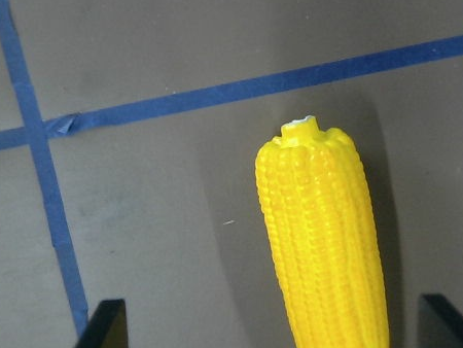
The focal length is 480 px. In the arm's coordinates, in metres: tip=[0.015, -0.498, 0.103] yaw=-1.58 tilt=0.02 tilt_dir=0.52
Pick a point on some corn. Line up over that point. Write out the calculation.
Corn: pixel (315, 201)
Spot straight below the gripper: (259, 229)
Gap right in the image: about 0.023 m
Gap up in the image: about 0.025 m
Image right, in the arm's axes = (cos(yaw), sin(yaw)) = (cos(-1.58), sin(-1.58)) = (-0.009, -1.000)
Image up, in the arm's axes = (-sin(yaw), cos(yaw)) = (1.000, -0.009)
Move = gap right * image right + gap up * image up = 0.023 * (-0.009, -1.000) + 0.025 * (1.000, -0.009) = (0.025, -0.023) m
Target = tip + move = (0.015, -0.498) + (0.025, -0.023) = (0.040, -0.521) m
Length of the move = sqrt(0.025^2 + (-0.023)^2) = 0.034 m
Lined up already (within 0.02 m)? 0.034 >= 0.02, so no
